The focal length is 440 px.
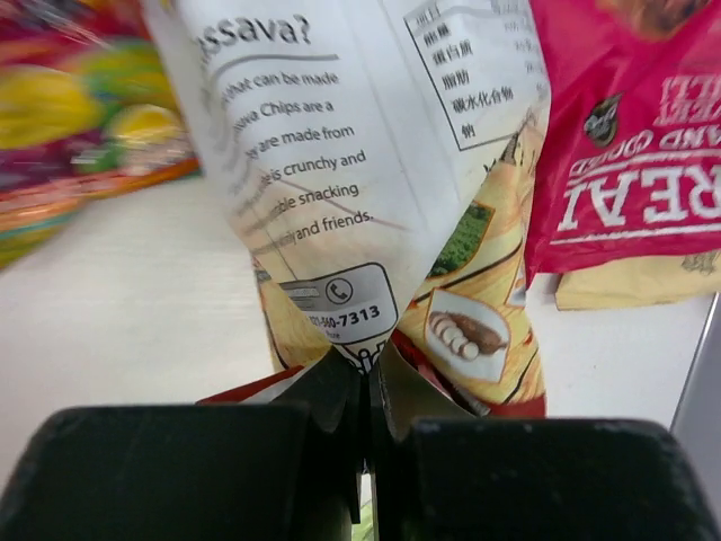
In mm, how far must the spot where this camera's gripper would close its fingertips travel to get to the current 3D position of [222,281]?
140

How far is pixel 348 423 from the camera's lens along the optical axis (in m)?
0.065

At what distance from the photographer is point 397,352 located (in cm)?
11.0

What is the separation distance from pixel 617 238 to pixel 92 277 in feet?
1.035

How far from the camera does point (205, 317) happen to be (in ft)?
0.866

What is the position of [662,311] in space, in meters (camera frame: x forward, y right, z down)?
(0.369, 0.247, 0.029)

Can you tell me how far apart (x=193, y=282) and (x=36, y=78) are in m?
0.119

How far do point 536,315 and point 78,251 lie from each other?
300 millimetres

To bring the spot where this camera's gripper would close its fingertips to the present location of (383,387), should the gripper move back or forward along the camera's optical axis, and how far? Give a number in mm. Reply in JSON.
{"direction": "back", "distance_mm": 61}

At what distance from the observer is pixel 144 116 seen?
0.641ft

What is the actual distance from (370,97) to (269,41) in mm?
24

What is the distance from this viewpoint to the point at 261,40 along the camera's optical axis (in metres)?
0.093

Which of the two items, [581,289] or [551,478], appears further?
[581,289]

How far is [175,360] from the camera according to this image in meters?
0.267

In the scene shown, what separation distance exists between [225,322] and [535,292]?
21.7 centimetres

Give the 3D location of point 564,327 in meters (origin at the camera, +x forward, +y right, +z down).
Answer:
(0.343, 0.152, 0.039)

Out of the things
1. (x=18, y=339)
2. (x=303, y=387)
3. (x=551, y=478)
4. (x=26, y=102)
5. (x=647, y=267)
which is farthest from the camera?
(x=647, y=267)

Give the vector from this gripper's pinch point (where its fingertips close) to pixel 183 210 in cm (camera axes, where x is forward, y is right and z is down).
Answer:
(9.3, -10.1, -5.5)

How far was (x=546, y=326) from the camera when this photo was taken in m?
0.338

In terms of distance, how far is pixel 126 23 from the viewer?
0.588 feet

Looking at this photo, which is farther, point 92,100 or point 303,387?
point 92,100

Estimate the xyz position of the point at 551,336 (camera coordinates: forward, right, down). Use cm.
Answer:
(34.2, 14.1, 4.6)

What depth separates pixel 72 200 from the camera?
0.656ft

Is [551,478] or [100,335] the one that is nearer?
[551,478]

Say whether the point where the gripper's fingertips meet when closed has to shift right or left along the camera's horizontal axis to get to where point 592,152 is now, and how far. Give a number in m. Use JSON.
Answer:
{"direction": "right", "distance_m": 0.129}

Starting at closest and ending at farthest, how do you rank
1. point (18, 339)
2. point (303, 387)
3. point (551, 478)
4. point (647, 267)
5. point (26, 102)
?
point (551, 478) → point (303, 387) → point (26, 102) → point (18, 339) → point (647, 267)

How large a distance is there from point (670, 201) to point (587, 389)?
0.173 m
